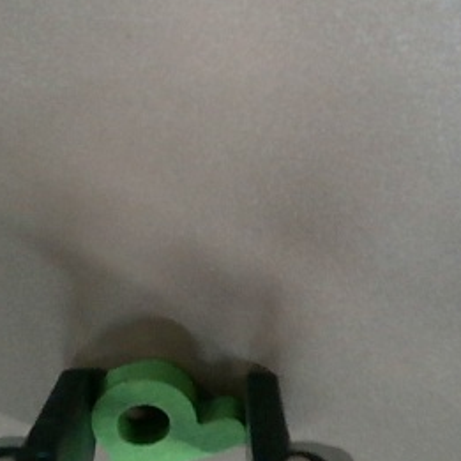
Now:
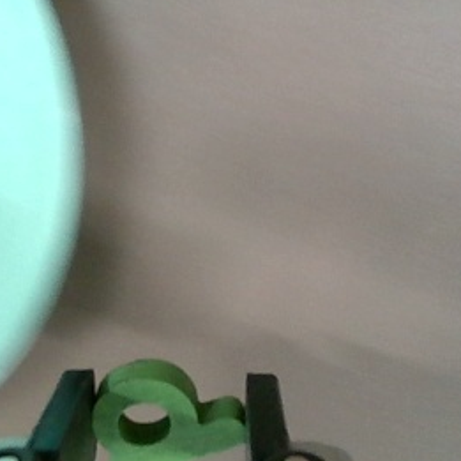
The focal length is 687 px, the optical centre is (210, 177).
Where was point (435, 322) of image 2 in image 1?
out of view
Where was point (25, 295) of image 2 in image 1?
out of view
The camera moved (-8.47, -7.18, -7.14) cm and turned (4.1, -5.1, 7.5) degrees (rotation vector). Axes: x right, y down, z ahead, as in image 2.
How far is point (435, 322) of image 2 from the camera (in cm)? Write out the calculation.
Match in image 1: out of view, so can't triangulate
Depth by eye: about 20.4 cm
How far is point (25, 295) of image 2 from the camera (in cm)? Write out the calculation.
Match in image 1: out of view, so can't triangulate
Depth by eye: about 18.5 cm
